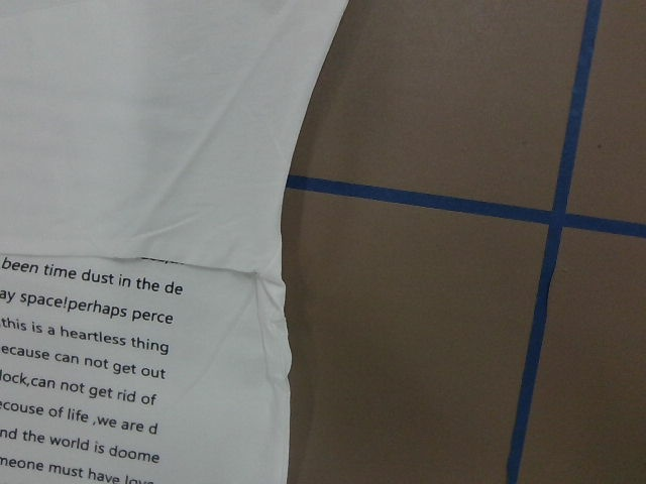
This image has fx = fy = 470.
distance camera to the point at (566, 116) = 0.34 m
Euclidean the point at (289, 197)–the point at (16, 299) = 0.22 m
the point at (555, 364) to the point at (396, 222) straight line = 0.16 m
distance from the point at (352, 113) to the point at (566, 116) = 0.16 m
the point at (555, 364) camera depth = 0.35 m
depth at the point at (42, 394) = 0.36 m
